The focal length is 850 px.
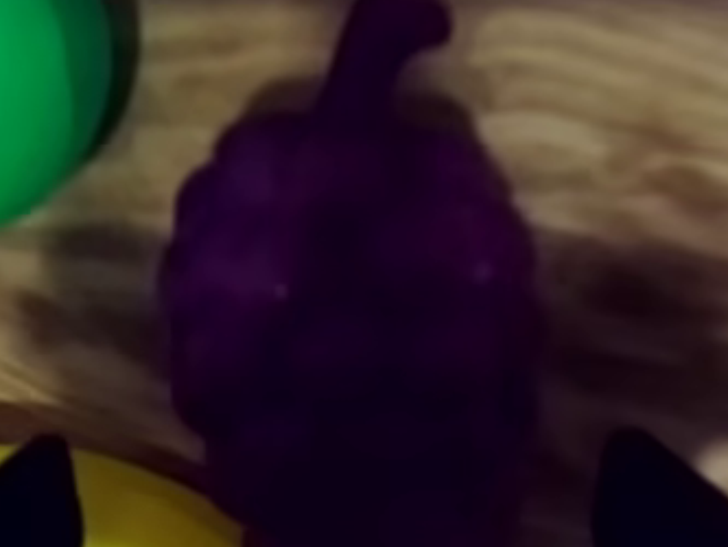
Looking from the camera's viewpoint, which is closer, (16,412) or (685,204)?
(685,204)

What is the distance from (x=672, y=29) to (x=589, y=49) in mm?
16

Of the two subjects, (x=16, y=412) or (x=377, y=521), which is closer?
(x=377, y=521)

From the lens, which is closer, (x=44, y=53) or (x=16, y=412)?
(x=44, y=53)

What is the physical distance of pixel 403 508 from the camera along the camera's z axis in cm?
12.9

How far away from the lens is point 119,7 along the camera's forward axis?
0.549ft

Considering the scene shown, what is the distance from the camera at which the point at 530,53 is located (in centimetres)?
15.3

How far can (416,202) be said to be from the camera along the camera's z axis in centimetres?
12.1

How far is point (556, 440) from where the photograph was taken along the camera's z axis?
168 millimetres

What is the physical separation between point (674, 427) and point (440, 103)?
7.9cm

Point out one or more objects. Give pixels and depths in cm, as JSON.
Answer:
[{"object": "board", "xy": [705, 193], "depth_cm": 15.1}]

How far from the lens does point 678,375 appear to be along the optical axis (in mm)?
159

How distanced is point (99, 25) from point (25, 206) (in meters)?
0.035

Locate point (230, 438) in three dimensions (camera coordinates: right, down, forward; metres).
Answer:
(-0.021, 0.026, 0.133)

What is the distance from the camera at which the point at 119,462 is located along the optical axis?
7.47 inches

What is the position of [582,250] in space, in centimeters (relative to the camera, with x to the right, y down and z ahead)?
(4.2, -0.4, 15.9)

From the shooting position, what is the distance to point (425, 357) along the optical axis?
0.402ft
